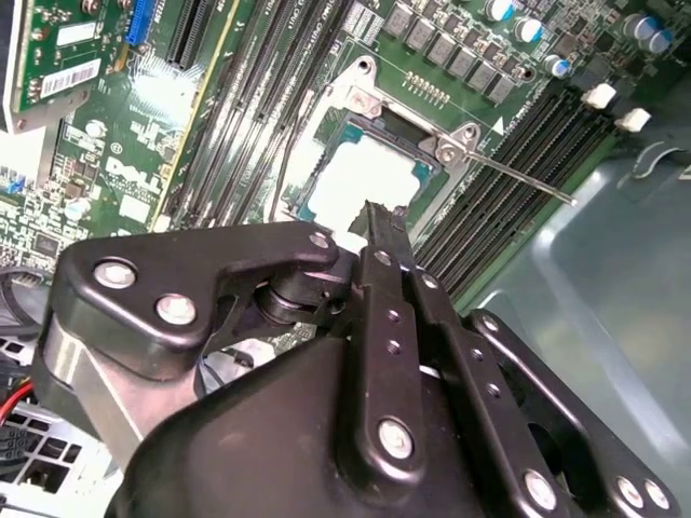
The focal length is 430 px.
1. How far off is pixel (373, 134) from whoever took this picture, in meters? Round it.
0.19 m
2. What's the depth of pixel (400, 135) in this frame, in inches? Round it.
8 in
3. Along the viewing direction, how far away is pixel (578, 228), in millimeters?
204 mm
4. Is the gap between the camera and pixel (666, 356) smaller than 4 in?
no
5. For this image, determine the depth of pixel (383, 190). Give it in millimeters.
200 mm
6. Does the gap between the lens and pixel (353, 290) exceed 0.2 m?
no
